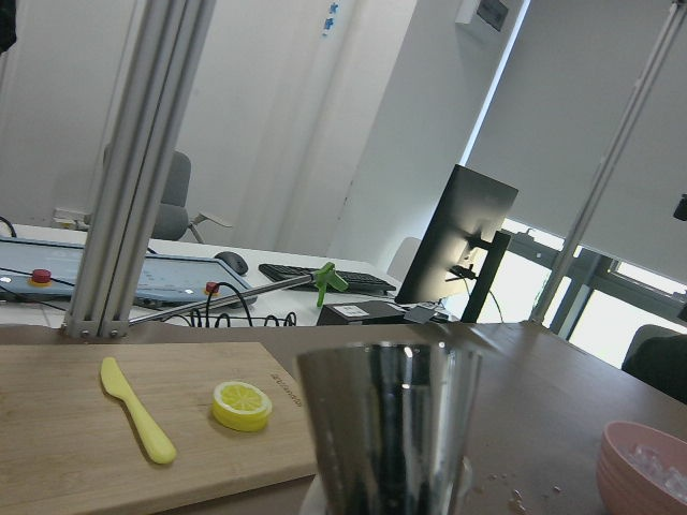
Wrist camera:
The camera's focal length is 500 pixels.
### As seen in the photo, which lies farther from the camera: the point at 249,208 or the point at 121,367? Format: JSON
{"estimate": "point at 249,208"}

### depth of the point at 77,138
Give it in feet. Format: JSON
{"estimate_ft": 7.6}

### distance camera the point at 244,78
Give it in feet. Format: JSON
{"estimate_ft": 8.9}

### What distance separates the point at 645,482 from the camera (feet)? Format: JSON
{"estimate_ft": 1.7}

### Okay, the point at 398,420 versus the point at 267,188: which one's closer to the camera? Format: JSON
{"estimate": "point at 398,420"}

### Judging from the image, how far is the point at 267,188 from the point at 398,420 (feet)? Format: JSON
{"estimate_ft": 9.3}

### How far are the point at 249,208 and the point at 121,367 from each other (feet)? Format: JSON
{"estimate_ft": 8.2}

